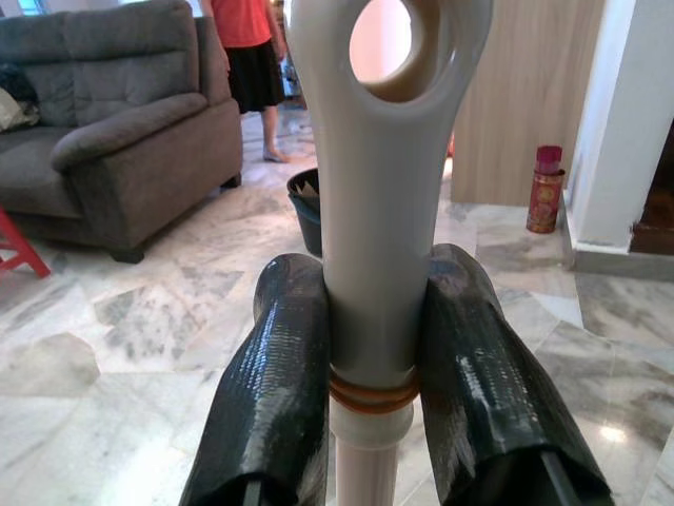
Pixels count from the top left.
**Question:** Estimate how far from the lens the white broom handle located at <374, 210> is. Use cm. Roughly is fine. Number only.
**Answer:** 7

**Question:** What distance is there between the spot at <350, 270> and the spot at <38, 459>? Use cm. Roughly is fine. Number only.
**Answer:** 131

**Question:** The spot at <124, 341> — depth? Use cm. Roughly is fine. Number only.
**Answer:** 137

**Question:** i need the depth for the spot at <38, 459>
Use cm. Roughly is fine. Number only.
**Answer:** 104

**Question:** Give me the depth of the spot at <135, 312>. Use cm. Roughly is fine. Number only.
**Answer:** 149

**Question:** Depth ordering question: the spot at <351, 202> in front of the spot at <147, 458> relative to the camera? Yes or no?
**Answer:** yes

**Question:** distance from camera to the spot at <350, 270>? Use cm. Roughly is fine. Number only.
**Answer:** 8

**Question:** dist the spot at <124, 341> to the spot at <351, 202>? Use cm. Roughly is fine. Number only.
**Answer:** 150

